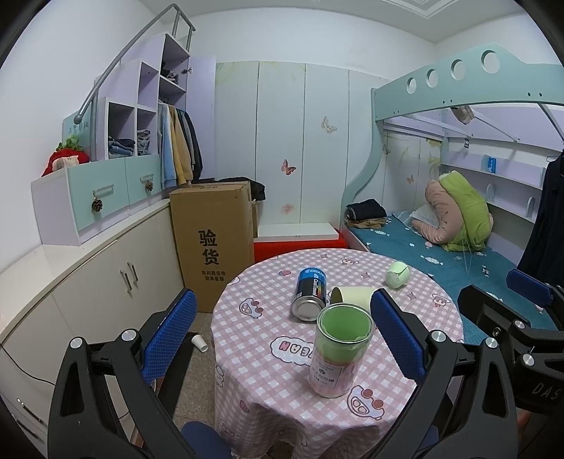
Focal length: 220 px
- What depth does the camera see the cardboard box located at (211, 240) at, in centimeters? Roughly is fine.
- Around 121 cm.
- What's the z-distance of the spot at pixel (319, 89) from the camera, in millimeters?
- The spot at pixel (319, 89) sits about 1577 mm away.
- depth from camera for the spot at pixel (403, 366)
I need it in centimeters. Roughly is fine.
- I'd estimate 7 cm.
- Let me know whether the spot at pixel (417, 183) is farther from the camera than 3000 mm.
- Nope
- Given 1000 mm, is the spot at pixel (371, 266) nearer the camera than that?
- Yep
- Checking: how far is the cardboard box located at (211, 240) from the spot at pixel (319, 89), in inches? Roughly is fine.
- Estimated: 59 in.
